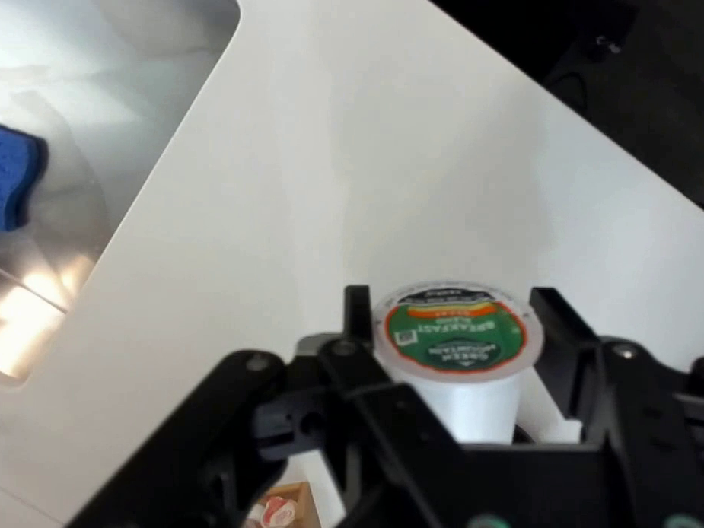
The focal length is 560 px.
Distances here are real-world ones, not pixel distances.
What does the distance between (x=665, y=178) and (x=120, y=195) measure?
1170mm

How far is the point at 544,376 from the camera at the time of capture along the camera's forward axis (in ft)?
0.508

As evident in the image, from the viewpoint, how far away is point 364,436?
3.73 inches

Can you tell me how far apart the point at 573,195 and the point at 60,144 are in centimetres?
53.3

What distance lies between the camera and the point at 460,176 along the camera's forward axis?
45.5 centimetres

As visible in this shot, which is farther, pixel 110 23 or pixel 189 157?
pixel 110 23

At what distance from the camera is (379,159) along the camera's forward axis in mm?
454

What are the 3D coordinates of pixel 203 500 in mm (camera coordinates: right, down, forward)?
(-22, 35, 83)

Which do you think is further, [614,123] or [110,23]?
[614,123]

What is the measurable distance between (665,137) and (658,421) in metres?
1.358

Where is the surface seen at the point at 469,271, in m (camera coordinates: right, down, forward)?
(0.099, 0.006, 0.474)

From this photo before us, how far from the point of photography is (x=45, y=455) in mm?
525

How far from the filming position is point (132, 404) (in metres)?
0.511

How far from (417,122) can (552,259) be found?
0.161m

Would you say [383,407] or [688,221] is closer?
[383,407]

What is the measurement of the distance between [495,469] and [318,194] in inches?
15.21

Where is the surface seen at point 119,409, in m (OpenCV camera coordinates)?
(-0.215, 0.134, 0.513)

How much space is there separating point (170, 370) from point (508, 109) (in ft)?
1.197

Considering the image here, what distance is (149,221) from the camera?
0.473m

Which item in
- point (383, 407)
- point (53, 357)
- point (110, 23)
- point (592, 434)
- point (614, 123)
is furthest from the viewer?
point (614, 123)

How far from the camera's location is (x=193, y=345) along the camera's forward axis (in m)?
0.497

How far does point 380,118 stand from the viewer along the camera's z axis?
0.447 metres

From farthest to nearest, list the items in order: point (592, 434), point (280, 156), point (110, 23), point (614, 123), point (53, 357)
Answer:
point (614, 123)
point (110, 23)
point (53, 357)
point (280, 156)
point (592, 434)
